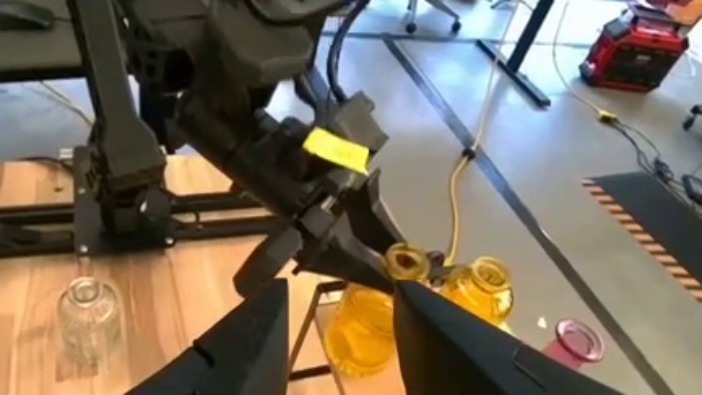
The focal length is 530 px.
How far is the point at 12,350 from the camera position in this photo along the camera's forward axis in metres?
0.54

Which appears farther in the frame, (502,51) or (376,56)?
(502,51)

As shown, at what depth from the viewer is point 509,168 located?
269.4 centimetres

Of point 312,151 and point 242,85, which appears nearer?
point 242,85

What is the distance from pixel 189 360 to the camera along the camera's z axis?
0.07 metres

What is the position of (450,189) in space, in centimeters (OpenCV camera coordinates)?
(44.5, -3.6, 243.7)

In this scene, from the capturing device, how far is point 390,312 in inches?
16.38

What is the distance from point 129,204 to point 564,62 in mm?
3801

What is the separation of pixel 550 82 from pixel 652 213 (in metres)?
1.25

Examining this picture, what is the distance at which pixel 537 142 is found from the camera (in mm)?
2962

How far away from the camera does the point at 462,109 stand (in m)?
3.05

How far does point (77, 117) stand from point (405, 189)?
4.732 ft

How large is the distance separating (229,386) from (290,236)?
0.909ft

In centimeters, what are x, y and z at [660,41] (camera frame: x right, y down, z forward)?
(204.0, -103.3, 369.3)

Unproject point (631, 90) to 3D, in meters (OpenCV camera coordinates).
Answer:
(1.928, -0.741, 3.838)

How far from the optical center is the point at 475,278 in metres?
0.47

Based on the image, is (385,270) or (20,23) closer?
(385,270)

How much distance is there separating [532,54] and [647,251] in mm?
1908

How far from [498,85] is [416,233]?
1.61 m

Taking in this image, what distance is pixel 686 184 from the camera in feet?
9.76

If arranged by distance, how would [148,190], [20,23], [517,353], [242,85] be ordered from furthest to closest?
[20,23] > [148,190] > [242,85] > [517,353]

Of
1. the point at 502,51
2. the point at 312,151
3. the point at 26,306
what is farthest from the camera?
the point at 502,51

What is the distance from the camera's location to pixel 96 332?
1.717 ft
